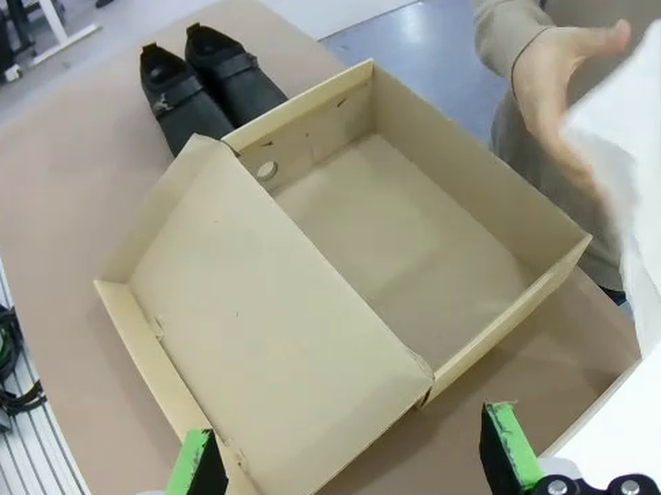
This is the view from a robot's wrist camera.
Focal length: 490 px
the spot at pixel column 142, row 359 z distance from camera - 46.7 centimetres
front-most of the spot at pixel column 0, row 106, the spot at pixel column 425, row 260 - the spot at pixel column 425, row 260
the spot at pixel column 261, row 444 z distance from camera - 42.3 centimetres
